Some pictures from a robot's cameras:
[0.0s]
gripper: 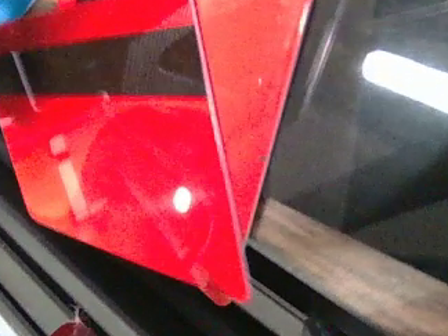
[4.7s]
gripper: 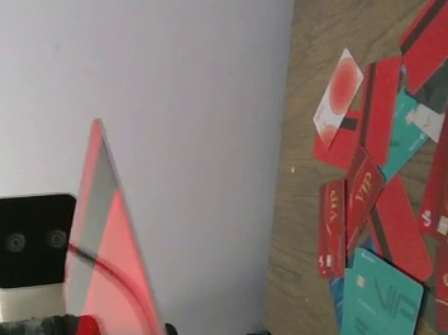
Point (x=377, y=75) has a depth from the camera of 17 inches.
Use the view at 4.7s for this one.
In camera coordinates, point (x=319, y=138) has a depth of 21 inches.
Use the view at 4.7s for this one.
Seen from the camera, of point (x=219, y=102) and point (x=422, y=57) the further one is point (x=219, y=102).
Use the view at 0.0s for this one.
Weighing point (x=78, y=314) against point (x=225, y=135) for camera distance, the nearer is point (x=225, y=135).
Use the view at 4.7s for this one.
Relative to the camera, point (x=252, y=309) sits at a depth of 28 inches.
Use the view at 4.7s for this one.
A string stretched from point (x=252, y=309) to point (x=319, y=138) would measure 12 inches.
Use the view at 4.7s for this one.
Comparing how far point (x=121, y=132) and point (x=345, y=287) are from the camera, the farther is point (x=121, y=132).
